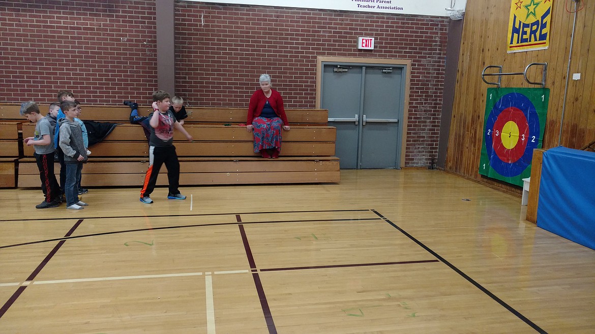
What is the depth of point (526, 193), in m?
5.738
